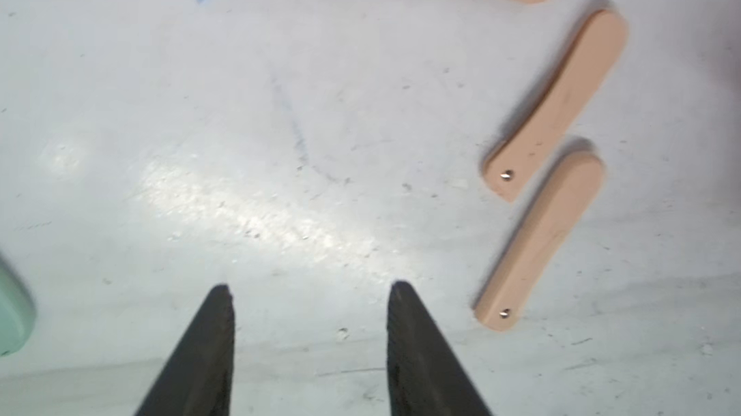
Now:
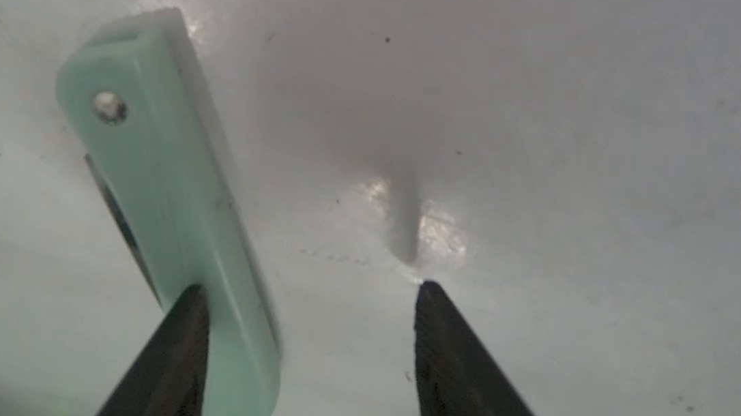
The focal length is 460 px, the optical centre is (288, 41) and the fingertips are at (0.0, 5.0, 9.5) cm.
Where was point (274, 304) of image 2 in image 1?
[14, 267]
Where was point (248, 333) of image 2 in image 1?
out of view
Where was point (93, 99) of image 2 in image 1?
out of view
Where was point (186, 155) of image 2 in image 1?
out of view
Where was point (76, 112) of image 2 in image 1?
out of view
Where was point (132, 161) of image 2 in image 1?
out of view
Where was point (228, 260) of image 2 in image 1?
out of view
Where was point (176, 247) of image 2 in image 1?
out of view
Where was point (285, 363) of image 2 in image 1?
[36, 303]
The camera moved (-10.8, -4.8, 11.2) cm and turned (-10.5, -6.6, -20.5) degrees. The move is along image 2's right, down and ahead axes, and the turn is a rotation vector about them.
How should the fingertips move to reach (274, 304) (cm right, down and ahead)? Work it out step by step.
Same point in image 1: (14, 267)
Lens distortion: small
With the camera's turn undone = (14, 267) rotated by (10.5, 6.6, 20.5) degrees = (52, 74)
Parallax in y = 74 − 304 = -230 px
Pixels from centre = 74 − 41 = 33 px
Depth = (focal length × move down − pixels from centre × move ahead) ÷ parallax = (460 × (-4.8) − 33 × 11.2) ÷ (-230) = (-2208 − 369.6) ÷ (-230) = -2577.6 ÷ (-230) = 11.2 cm
Right of the camera ≈ -0.4 cm
Down from the camera ≈ 6.0 cm
Offset = (right, down, depth) − fingertips = (-0.4, 6.0, 11.2) − (0.0, 5.0, 9.5) = (-0.4, 1.0, 1.7) cm
Between the fingers? maybe
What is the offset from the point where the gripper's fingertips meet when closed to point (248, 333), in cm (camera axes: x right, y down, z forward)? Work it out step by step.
Same point in image 1: out of view, so can't triangulate
Depth ≈ 10.0 cm
Right of the camera ≈ -0.9 cm
Down from the camera ≈ 5.9 cm
Offset = (right, down, depth) − fingertips = (-0.9, 5.9, 10.0) − (0.0, 5.0, 9.5) = (-0.9, 0.9, 0.5) cm
Between the fingers? maybe
